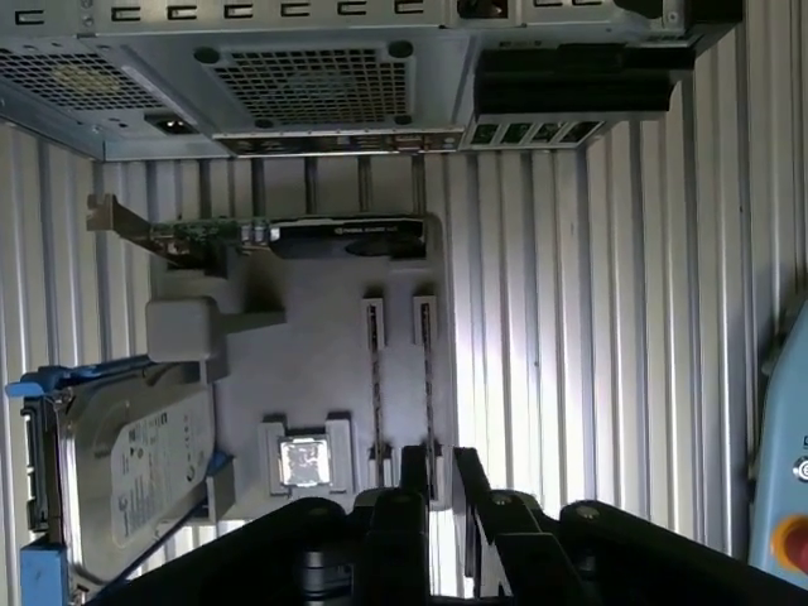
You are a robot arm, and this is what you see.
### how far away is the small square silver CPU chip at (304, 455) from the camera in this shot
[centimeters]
About 35.0 cm.

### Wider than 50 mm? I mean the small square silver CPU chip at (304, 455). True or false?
False.

